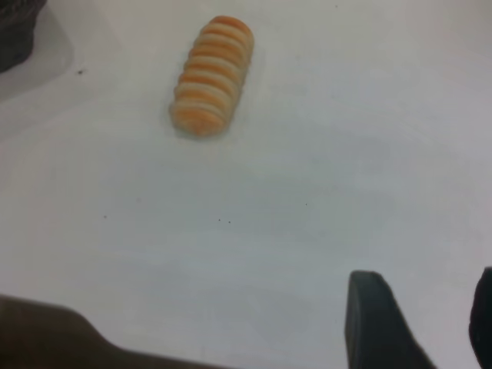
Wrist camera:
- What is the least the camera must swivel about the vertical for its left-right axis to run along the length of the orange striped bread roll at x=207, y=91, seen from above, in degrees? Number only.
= 75
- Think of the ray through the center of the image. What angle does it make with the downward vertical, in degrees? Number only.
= 27
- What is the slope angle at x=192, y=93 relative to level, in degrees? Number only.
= 17
